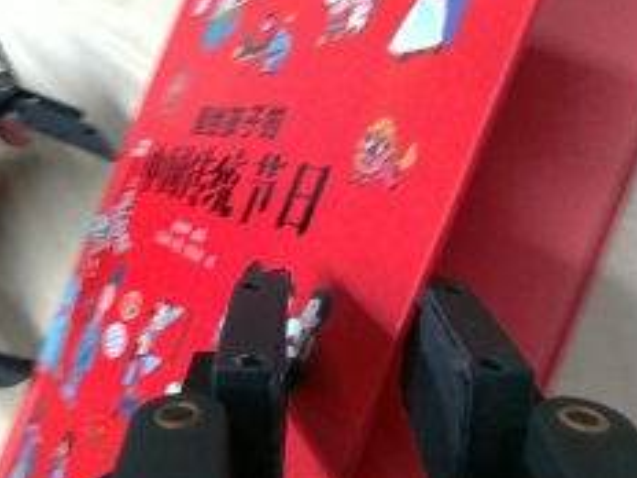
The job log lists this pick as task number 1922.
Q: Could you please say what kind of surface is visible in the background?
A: A pale, light-coloured surface
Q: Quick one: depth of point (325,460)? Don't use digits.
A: Ninety-one millimetres
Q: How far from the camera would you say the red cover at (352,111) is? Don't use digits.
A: One hundred twenty-six millimetres
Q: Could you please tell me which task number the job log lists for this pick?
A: The job log lists it as task number 1922.
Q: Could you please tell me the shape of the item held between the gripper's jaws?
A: It is rectangular and fairly flat.
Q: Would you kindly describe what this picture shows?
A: A black gripper is holding a red book or box decorated with small cartoon figures and dark Chinese characters, with another black gripper-like object partly visible at the left edge.
